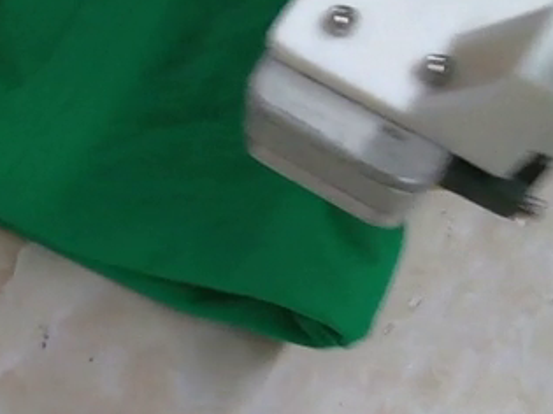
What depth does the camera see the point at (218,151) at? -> Around 28.4 cm.
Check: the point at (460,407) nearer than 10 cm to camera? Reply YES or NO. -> NO
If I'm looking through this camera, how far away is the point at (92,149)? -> About 28.6 cm from the camera.
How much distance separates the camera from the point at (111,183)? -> About 27.9 cm.
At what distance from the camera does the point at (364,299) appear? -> It's about 24.3 cm away.
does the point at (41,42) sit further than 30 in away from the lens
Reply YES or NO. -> NO
